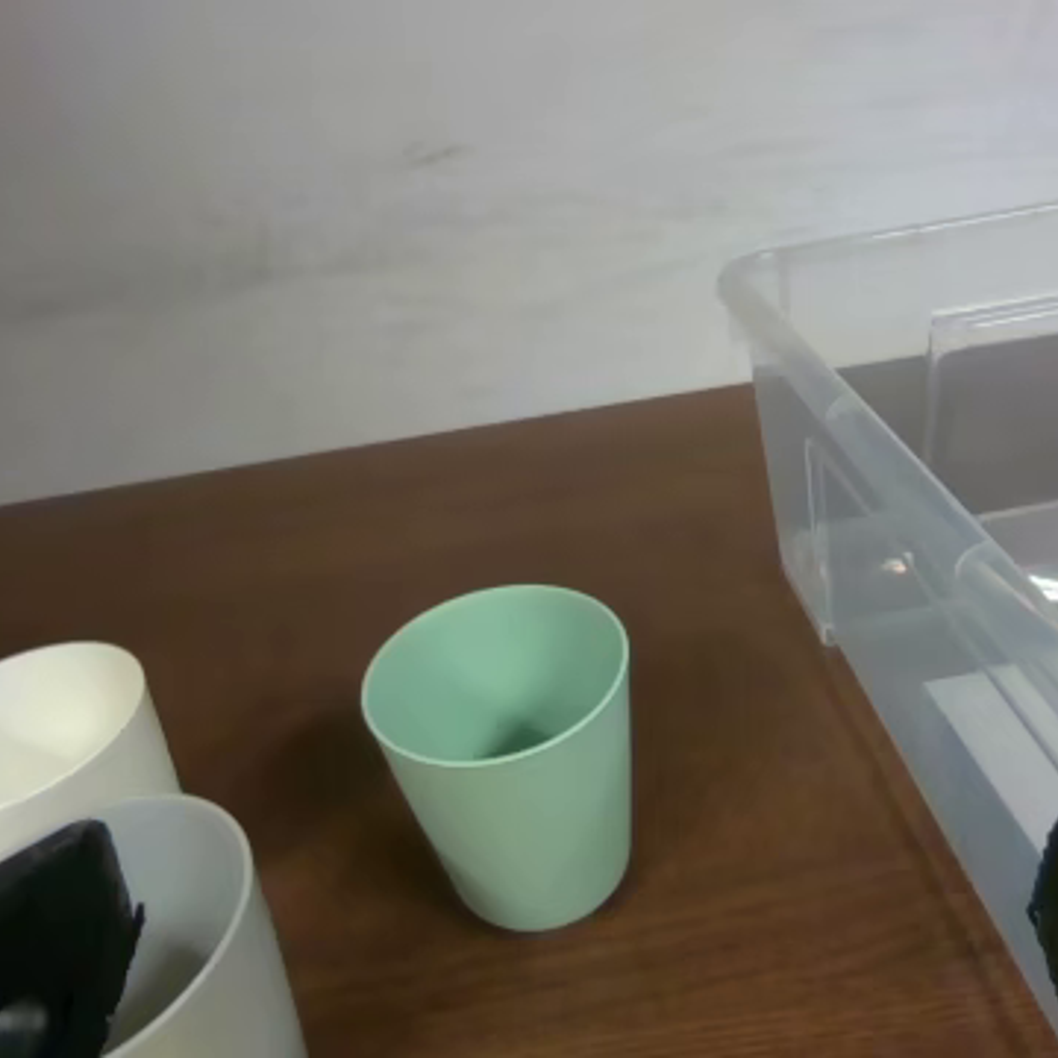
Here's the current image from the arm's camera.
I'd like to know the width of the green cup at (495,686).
2.6 inches
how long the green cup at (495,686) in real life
4.0 inches
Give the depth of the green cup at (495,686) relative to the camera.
12.4 inches
